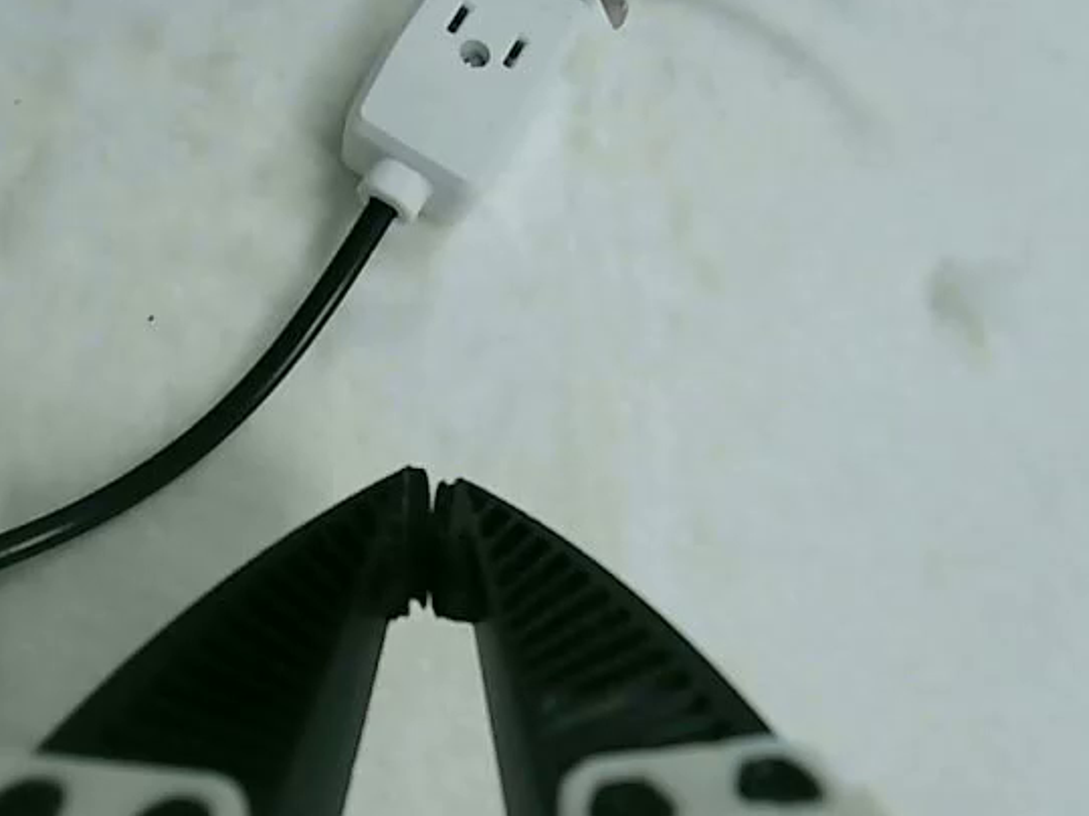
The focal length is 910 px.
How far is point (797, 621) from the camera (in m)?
0.173
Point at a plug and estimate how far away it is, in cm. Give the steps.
Position in the image: (447, 106)
Endpoints: (390, 46), (523, 130)
Span in pixels = sqrt((523 - 390)**2 + (130 - 46)**2) = 157 px
True span ~ 2.7 cm
Distance = focal length * true span / span in pixels = 910 * 2.7 / 157 = 15.6 cm
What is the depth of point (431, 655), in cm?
15.5
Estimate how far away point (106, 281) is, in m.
0.157
